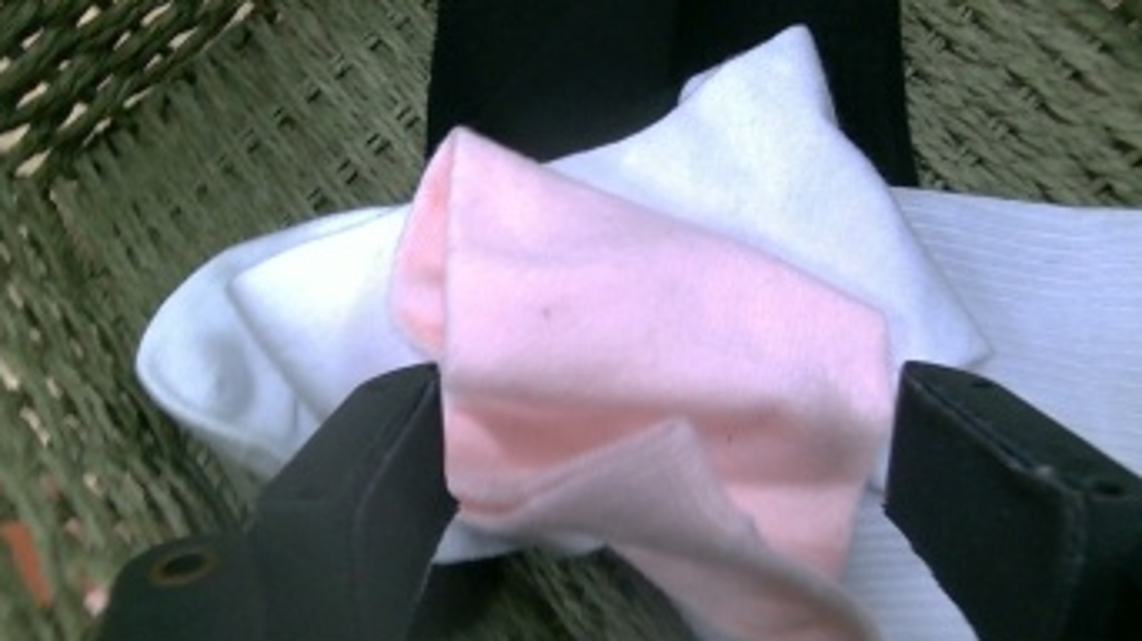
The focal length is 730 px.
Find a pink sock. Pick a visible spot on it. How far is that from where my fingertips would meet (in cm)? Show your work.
Where the fingertips would meet: at (660, 409), depth ≈ 11.2 cm
Pink sock: at (649, 368), depth ≈ 11.9 cm
Forward = object depth - fingertip depth = 11.9 - 11.2 = 0.7 cm
Right of the fingertips ≈ -0.1 cm
Down from the fingertips ≈ -0.6 cm
Straight-line distance = √(forward² + right² + down²) = √(0.7² + (-0.1)² + (-0.6)²) = 0.9 cm
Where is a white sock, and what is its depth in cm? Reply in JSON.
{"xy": [1050, 302], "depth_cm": 15.5}
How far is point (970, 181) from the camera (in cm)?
17.2
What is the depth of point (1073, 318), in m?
0.153
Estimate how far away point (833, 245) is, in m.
0.147
